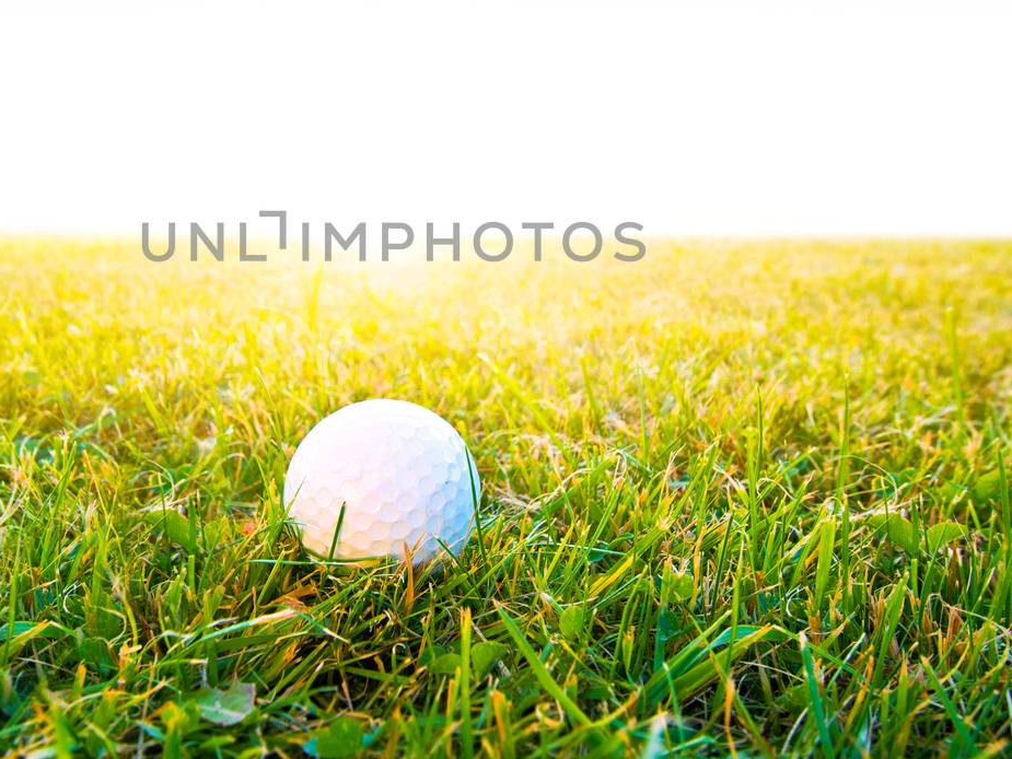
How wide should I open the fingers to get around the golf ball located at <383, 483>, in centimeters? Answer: 4.3 centimeters
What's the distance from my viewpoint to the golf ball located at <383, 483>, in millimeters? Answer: 247 millimeters
